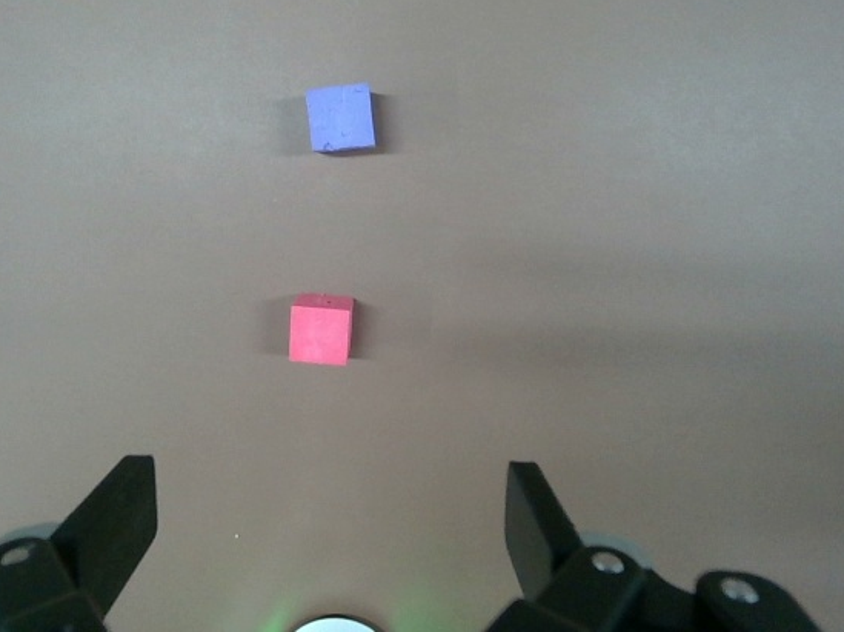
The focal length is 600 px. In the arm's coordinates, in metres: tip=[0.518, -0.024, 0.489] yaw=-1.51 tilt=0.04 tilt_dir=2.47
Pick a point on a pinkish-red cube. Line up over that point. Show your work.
Pinkish-red cube: at (322, 317)
Spot straight below the gripper: (373, 272)
Error right in the picture: about -0.051 m
Error up in the picture: about -0.039 m
Picture right, in the arm's axes = (cos(yaw), sin(yaw)) = (cos(-1.51), sin(-1.51)) = (0.061, -0.998)
Picture up, in the arm's axes = (-sin(yaw), cos(yaw)) = (0.998, 0.061)
Move = error right * picture right + error up * picture up = -0.051 * (0.061, -0.998) + (-0.039) * (0.998, 0.061) = (-0.042, 0.049) m
Target = tip + move = (0.518, -0.024) + (-0.042, 0.049) = (0.476, 0.025) m
Distance to move = sqrt((-0.042)^2 + 0.049^2) = 0.065 m
Lined up to begin with (within 0.02 m)? 0.065 >= 0.02, so no
